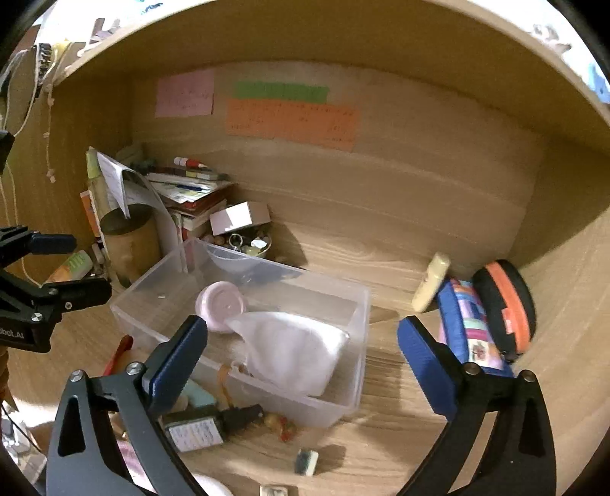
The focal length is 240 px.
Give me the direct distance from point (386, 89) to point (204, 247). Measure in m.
It's about 0.336 m.
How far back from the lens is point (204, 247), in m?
About 0.312 m.
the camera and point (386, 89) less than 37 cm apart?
yes
